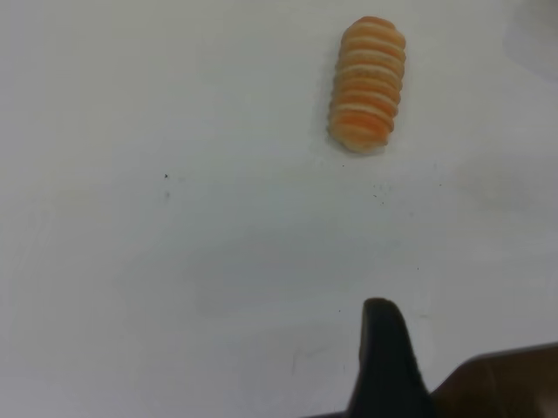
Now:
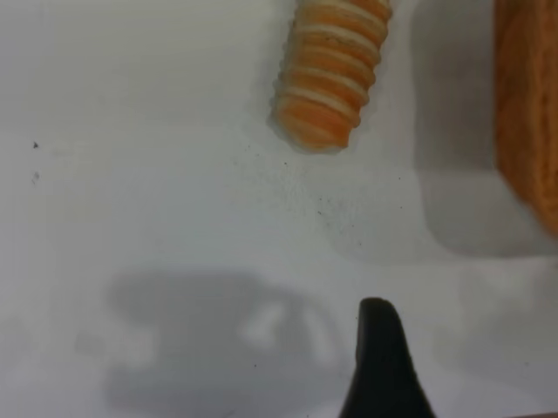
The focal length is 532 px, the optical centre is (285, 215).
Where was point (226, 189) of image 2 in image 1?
[304, 192]
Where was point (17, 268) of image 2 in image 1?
[166, 256]
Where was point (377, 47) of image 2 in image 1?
[398, 76]
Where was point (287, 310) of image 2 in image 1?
[362, 267]
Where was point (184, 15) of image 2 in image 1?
[263, 92]
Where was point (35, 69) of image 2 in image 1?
[170, 136]
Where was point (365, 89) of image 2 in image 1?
[394, 102]
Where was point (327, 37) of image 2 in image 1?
[359, 72]
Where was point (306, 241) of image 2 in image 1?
[369, 219]
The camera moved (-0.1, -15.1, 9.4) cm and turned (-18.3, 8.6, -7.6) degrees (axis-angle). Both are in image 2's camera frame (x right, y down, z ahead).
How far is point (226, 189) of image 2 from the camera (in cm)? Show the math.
Match in image 1: (304, 192)
Lens distortion: small
With the camera's turn undone = (304, 192) rotated by (18.3, -8.6, 7.6) degrees = (237, 10)
Shift in y = 10 - 189 = -179 px
Pixels from centre = 10 - 215 = -205 px
Depth = (focal length * move down - pixels from centre * move ahead) / shift = (532 * (-15.1) - (-205) * 9.4) / (-179) = (-8033.2 - (-1927)) / (-179) = -6106.2 / (-179) = 34.1 cm
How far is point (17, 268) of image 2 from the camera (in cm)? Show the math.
Match in image 1: (166, 256)
Lens distortion: small
With the camera's turn undone = (166, 256) rotated by (18.3, -8.6, 7.6) degrees = (80, 58)
Shift in y = 58 - 268 = -210 px
Pixels from centre = 58 - 215 = -157 px
Depth = (focal length * move down - pixels from centre * move ahead) / shift = (532 * (-15.1) - (-157) * 9.4) / (-210) = (-8033.2 - (-1475.8)) / (-210) = -6557.4 / (-210) = 31.2 cm
